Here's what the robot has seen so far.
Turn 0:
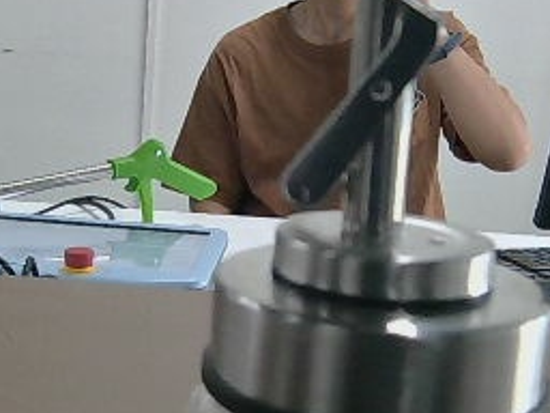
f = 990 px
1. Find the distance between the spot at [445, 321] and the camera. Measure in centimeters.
13.3 cm
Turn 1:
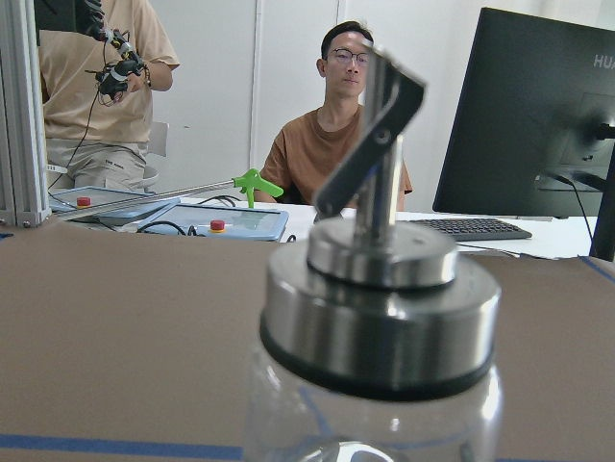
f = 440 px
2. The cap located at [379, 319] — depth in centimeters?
7.8 cm
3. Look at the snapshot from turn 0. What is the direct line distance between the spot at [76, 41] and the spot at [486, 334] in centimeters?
249.4 cm
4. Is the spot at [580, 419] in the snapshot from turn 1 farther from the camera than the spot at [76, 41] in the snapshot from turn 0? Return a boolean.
false
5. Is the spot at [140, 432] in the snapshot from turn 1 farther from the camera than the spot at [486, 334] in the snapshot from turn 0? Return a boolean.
true
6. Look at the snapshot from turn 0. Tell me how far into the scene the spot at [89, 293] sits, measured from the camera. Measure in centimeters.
66.7 cm
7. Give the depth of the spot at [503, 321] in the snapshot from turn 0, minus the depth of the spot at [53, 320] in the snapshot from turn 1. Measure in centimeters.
-25.2 cm
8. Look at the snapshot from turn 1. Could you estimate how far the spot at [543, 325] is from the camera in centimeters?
44.8 cm
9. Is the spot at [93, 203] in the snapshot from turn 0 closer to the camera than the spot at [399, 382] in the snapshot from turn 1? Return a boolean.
false
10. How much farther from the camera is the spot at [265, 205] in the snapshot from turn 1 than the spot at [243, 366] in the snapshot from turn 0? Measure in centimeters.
114.2 cm
